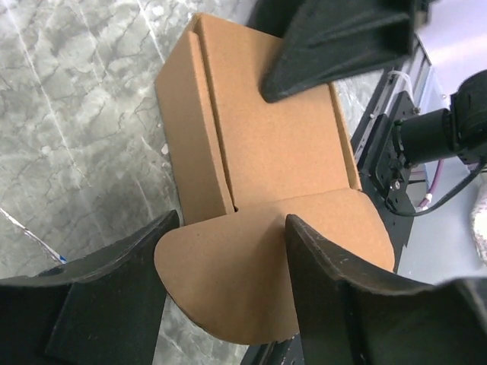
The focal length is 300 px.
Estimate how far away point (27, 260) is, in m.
0.135
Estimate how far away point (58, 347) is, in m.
0.059
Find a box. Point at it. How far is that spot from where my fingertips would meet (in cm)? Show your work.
Where the fingertips would meet: pixel (230, 219), depth ≈ 14.9 cm
Box: pixel (256, 163), depth ≈ 15.3 cm
Forward = object depth - fingertip depth = 15.3 - 14.9 = 0.4 cm
Right of the fingertips ≈ 1.3 cm
Down from the fingertips ≈ -2.9 cm
Distance = √(forward² + right² + down²) = √(0.4² + 1.3² + (-2.9)²) = 3.2 cm
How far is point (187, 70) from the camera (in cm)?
15.2
